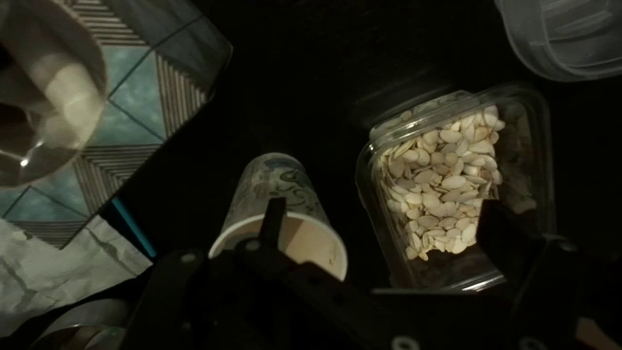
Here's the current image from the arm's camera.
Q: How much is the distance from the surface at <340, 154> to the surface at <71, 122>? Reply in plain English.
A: About 199mm apart.
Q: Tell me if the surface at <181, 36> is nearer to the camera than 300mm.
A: yes
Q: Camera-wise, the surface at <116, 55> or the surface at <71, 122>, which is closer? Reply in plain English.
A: The closer one is the surface at <116, 55>.
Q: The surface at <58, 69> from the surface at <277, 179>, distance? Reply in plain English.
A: Around 139mm, point to point.
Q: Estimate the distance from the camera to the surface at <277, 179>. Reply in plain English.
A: Close to 254mm.
